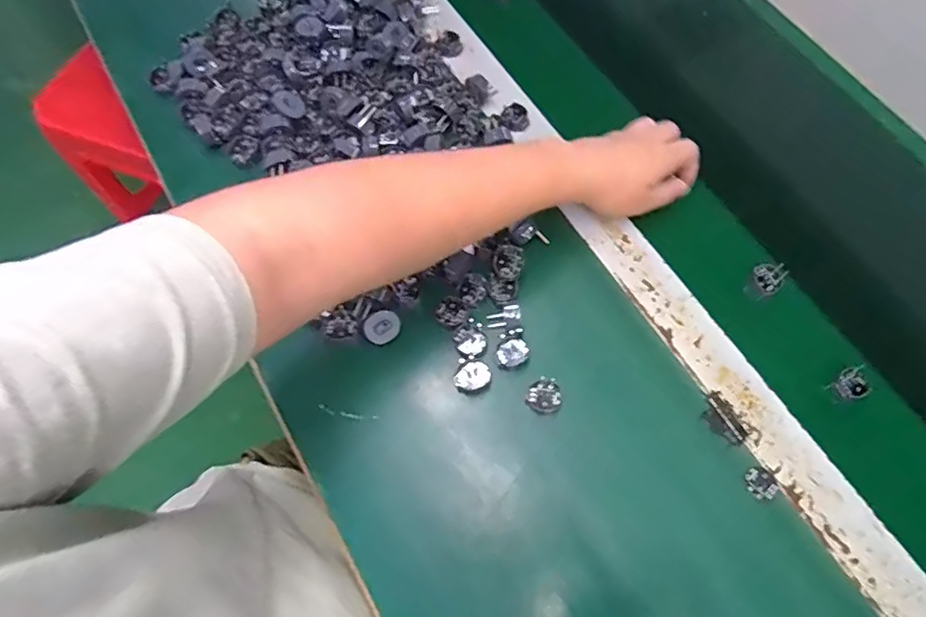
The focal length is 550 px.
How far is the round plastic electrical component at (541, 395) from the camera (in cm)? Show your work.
Edges: (543, 376), (543, 415)
Real span ≈ 3.1 cm
Span in pixels = 415 - 376 = 39 px
Depth = focal length × real span / span in pixels = 550 × 3.1 / 39 = 43.7 cm
